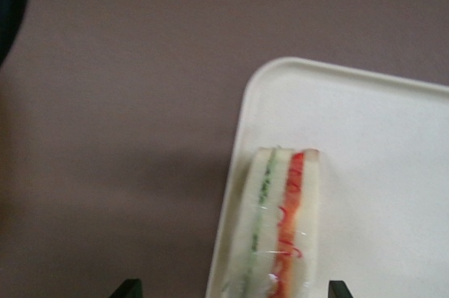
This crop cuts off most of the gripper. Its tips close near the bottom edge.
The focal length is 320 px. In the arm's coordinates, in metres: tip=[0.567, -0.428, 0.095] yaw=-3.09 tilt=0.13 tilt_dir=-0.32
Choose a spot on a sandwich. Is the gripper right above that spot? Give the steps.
Sandwich: pixel (271, 257)
Going straight down, the gripper lands at: (243, 271)
Offset right in the picture ≈ 0.015 m
Offset up in the picture ≈ 0.007 m
Picture right, in the arm's axes = (cos(yaw), sin(yaw)) = (cos(-3.09), sin(-3.09)) = (-0.999, -0.052)
Picture up, in the arm's axes = (-sin(yaw), cos(yaw)) = (0.052, -0.999)
Move = offset right × picture right + offset up × picture up = 0.015 × (-0.999, -0.052) + 0.007 × (0.052, -0.999) = (-0.015, -0.008) m
New position = tip + move = (0.567, -0.428) + (-0.015, -0.008) = (0.552, -0.436) m
Length of the move = √((-0.015)² + (-0.008)²) = 0.017 m
Lined up (within 0.02 m)? 0.017 < 0.02, so yes
